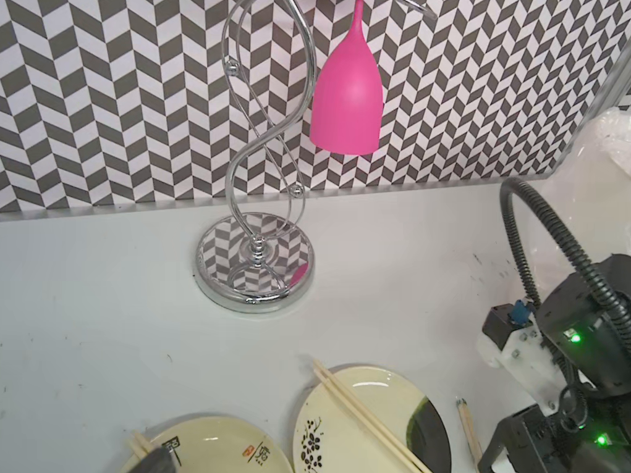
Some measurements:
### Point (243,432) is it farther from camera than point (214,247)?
no

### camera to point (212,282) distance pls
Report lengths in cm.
Maybe 50.0 centimeters.

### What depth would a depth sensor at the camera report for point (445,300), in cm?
55.0 centimeters, roughly.

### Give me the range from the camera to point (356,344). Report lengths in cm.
Estimated at 48.7 centimeters.

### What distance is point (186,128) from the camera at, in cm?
Looks like 54.4 centimeters.

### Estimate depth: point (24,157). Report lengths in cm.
The depth is 51.9 centimeters.

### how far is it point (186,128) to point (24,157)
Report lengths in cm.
Around 18.3 centimeters.

